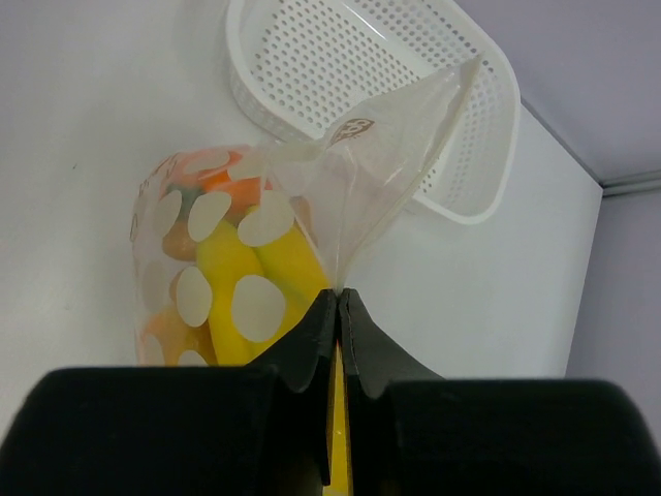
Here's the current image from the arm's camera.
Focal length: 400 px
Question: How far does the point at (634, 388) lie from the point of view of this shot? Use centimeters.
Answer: It's about 61.8cm away.

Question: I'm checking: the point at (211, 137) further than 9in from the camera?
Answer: yep

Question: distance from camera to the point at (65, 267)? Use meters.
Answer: It's 0.328m away.

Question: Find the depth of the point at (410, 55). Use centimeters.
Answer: The camera is 51.9cm from the point at (410, 55).

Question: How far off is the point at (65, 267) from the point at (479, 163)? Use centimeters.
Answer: Best guess: 46.6cm.

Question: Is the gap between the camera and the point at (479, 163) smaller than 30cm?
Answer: nope

